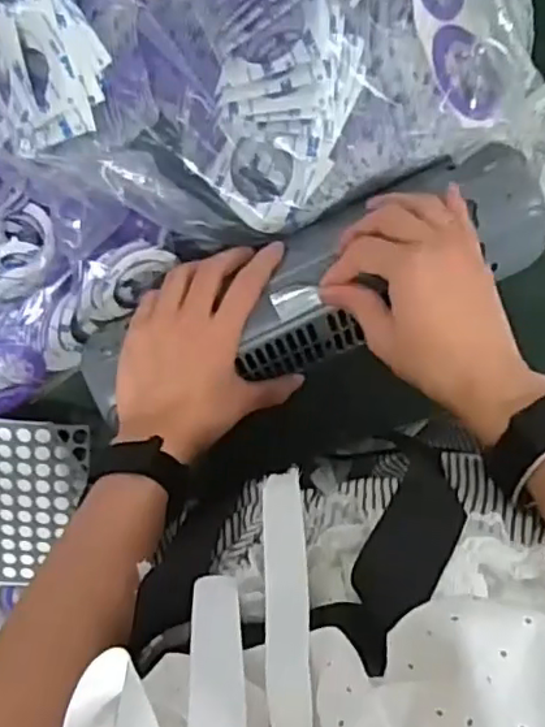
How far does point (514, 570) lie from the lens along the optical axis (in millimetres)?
311

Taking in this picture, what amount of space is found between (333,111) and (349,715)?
1.207 feet

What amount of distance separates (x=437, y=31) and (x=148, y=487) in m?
0.328

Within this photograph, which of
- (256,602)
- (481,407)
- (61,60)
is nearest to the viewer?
(256,602)

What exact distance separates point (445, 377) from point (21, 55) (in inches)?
11.94

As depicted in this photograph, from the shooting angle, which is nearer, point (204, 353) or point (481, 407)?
point (481, 407)

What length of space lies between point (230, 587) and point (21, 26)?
342mm

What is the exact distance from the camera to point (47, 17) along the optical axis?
445 millimetres

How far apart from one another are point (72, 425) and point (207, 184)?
19.8cm

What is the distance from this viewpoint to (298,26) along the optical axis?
1.570ft

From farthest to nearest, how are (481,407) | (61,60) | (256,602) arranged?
(61,60), (481,407), (256,602)

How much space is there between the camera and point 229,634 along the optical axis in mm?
270

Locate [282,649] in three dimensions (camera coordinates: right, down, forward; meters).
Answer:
(0.004, 0.110, 0.272)

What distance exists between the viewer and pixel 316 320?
1.600 feet

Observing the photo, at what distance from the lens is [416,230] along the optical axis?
430mm

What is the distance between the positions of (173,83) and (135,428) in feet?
0.714

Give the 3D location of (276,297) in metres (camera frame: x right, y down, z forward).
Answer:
(0.001, -0.038, 0.479)

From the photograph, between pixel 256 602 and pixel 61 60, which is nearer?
pixel 256 602

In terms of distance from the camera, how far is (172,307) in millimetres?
472

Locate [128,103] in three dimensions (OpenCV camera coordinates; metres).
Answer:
(-0.094, -0.162, 0.499)

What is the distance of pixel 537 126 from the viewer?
53.4 cm

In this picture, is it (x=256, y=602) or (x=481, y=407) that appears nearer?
(x=256, y=602)

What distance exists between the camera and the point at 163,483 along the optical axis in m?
0.414
